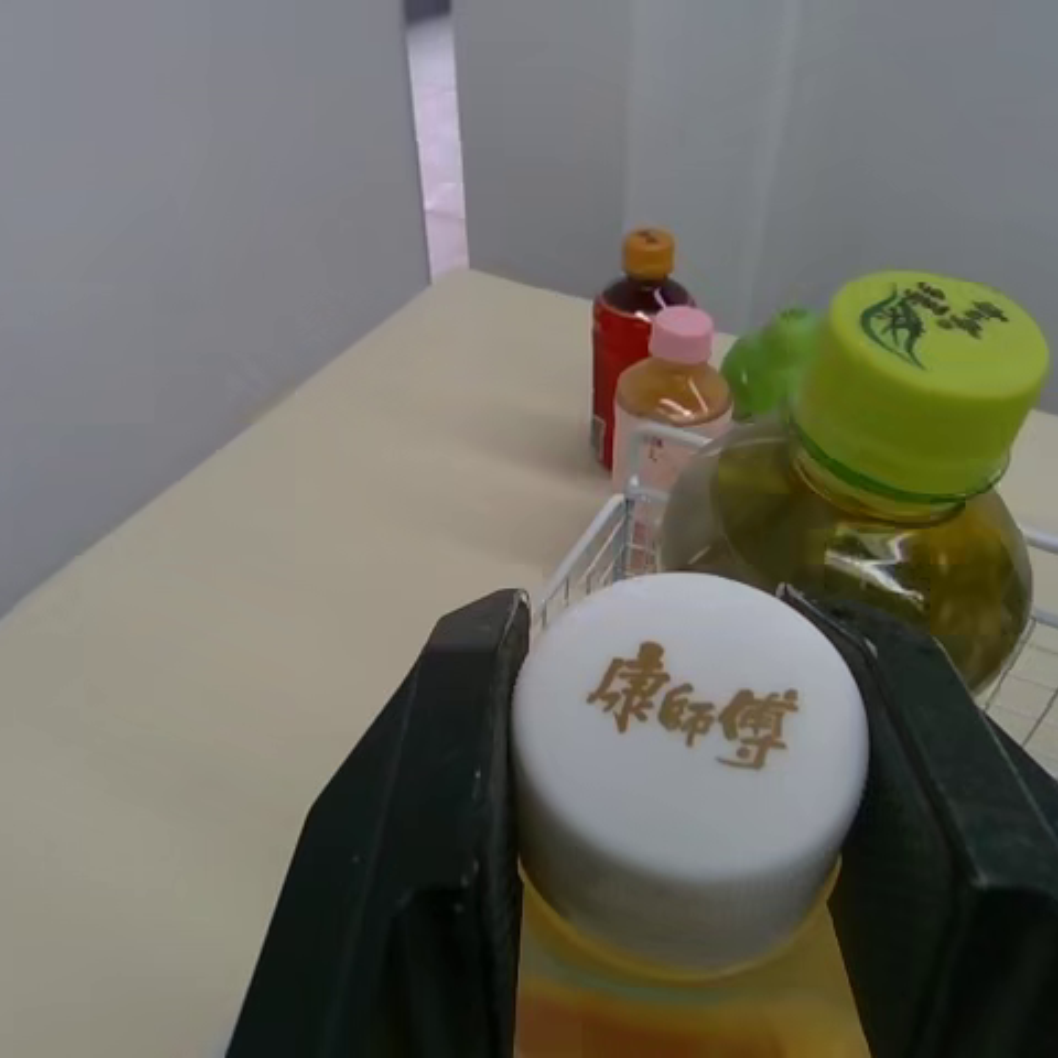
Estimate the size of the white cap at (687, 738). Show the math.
Physical size ~ 3.3 cm
Opposite edges: (619, 947), (739, 585)
Apparent size = sqrt((739 - 619)**2 + (947 - 585)**2) = 381 px
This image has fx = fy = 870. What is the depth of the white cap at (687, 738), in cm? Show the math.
Depth = focal length * physical size / apparent size = 870 * 3.3 / 381 = 7.5 cm
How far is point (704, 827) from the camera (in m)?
0.067
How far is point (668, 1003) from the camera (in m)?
0.082
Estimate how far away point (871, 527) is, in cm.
10.1
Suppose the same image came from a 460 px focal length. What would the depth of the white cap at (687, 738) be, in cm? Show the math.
Depth = focal length * physical size / apparent size = 460 * 3.3 / 381 = 4.0 cm
